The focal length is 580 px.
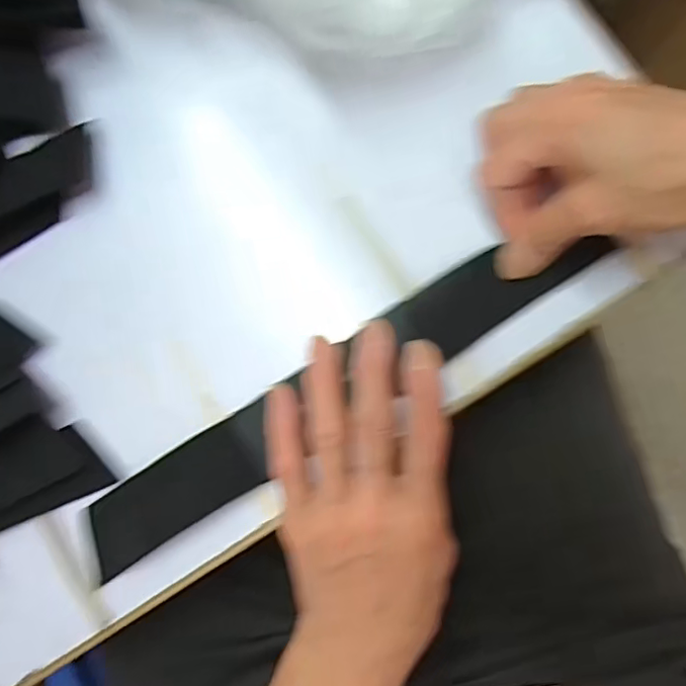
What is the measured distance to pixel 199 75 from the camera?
13.04 inches

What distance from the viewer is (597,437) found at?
1.227 ft

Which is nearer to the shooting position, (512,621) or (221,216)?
(221,216)

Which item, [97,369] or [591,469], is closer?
[97,369]

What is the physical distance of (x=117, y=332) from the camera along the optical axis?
31.2 centimetres

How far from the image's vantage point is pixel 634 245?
0.29 metres

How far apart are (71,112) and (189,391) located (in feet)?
0.57

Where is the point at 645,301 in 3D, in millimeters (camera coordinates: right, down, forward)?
(522, -73, 1009)

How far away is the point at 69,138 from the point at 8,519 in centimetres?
20.9

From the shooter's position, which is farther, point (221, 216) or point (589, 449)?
point (589, 449)

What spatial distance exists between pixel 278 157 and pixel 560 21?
164mm

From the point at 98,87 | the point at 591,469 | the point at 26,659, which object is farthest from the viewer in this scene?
the point at 591,469

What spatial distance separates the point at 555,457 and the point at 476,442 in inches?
2.02

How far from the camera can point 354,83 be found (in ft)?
1.03

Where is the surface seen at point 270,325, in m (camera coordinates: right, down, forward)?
(-0.039, -0.010, 0.315)

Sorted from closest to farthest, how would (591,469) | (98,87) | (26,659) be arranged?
(26,659) < (98,87) < (591,469)

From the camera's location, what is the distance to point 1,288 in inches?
12.50

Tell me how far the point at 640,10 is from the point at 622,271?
800mm

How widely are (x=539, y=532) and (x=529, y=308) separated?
16.1cm

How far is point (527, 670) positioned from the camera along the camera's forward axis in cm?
34.6

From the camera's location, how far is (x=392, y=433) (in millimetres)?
273

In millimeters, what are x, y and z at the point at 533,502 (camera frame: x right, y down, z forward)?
(124, 103, 378)

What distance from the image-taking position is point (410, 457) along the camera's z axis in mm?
272
